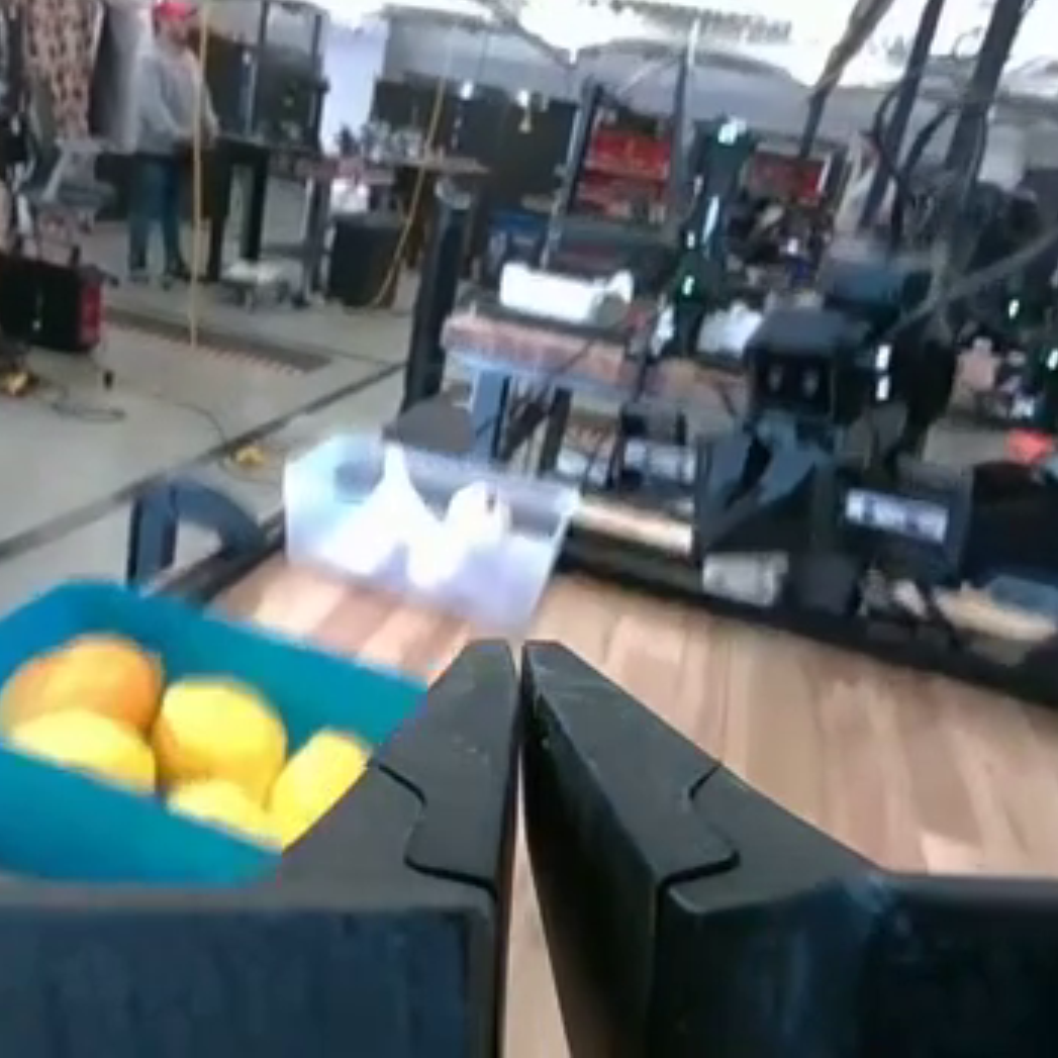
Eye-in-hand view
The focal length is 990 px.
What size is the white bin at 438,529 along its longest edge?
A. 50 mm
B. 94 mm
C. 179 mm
C

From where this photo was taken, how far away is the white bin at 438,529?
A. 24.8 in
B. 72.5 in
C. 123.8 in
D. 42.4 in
A

